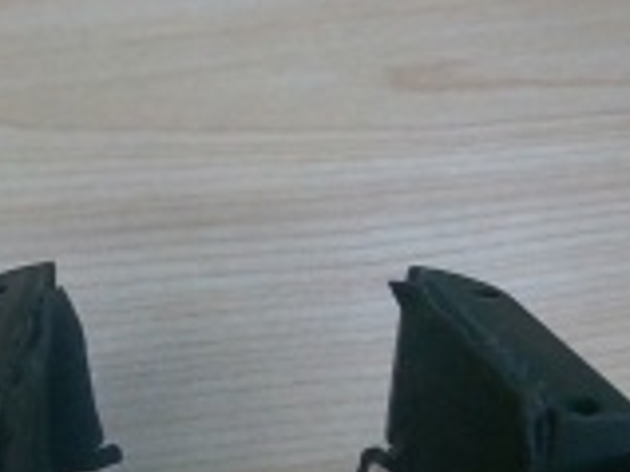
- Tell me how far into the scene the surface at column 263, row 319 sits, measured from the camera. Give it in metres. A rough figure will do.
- roughly 0.16 metres
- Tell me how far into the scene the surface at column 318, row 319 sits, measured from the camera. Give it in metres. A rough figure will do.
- roughly 0.16 metres
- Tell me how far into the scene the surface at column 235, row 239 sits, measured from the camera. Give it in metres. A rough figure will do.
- roughly 0.17 metres
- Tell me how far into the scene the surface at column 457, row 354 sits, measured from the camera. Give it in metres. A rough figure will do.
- roughly 0.09 metres
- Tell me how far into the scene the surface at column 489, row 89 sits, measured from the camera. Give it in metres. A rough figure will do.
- roughly 0.20 metres
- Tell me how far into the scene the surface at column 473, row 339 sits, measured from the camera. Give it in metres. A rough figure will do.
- roughly 0.09 metres
